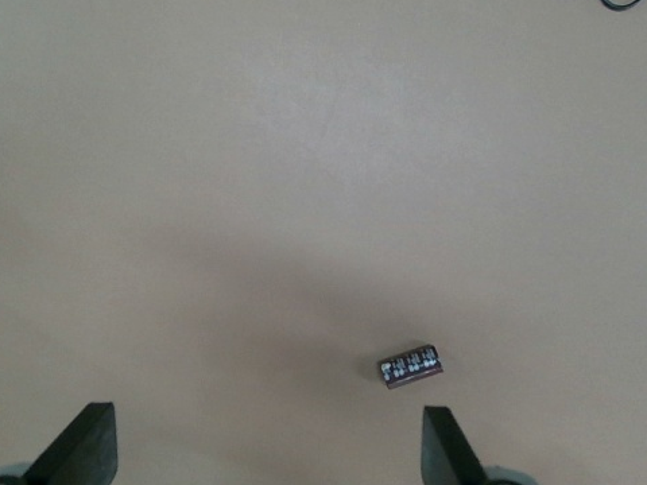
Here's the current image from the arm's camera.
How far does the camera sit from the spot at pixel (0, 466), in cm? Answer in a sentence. The camera sees the spot at pixel (0, 466) at a depth of 60.6 cm.
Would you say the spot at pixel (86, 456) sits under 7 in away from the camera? yep
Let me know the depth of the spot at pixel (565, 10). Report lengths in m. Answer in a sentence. From the lens, the spot at pixel (565, 10) is about 0.521 m away.
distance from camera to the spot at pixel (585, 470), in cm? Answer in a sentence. In camera coordinates, the spot at pixel (585, 470) has a depth of 58.0 cm.
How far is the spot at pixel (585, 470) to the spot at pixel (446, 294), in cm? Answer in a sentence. The spot at pixel (585, 470) and the spot at pixel (446, 294) sit about 25.0 cm from each other.
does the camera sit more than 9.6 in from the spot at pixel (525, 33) yep
